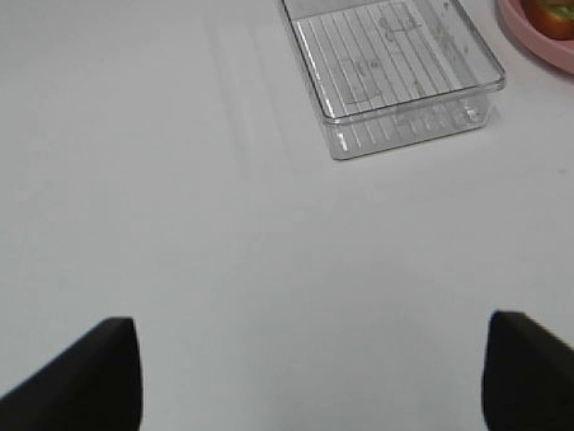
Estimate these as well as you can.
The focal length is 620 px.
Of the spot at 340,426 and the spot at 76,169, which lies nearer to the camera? spot at 340,426
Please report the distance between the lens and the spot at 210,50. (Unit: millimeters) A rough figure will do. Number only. 550
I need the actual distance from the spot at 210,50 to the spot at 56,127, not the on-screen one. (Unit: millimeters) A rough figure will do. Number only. 144
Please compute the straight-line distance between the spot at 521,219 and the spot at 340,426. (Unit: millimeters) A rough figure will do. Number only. 184
